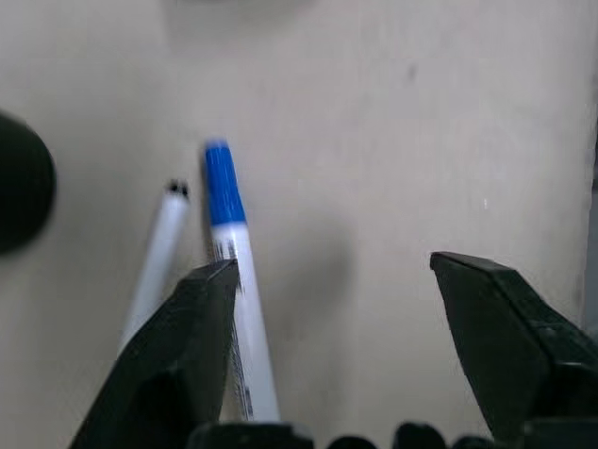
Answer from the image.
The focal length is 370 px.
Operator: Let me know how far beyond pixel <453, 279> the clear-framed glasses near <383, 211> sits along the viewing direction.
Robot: No clear-framed glasses visible
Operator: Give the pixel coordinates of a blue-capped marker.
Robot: <249, 298>
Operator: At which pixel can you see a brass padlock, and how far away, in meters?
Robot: No brass padlock in this image
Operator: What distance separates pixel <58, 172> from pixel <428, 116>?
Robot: 0.150 m
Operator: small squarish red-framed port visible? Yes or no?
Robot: No
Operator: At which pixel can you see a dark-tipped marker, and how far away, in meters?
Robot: <158, 261>, 0.138 m
